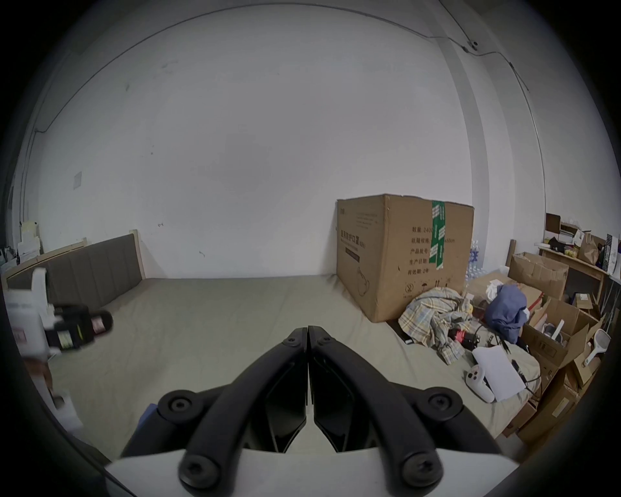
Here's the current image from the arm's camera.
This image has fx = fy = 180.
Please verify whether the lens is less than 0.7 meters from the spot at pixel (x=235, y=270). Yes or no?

no

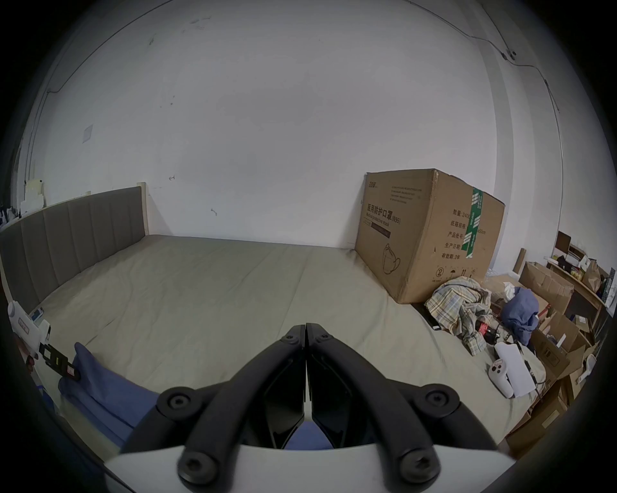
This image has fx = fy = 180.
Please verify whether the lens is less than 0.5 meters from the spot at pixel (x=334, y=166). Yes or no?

no

